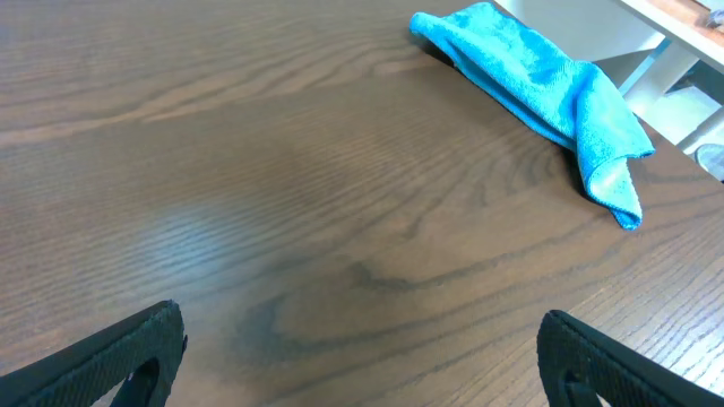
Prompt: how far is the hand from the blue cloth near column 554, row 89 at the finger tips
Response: 14.5 in

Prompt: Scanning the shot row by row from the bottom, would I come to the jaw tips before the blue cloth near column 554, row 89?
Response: yes

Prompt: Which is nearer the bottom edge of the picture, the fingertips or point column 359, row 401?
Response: point column 359, row 401

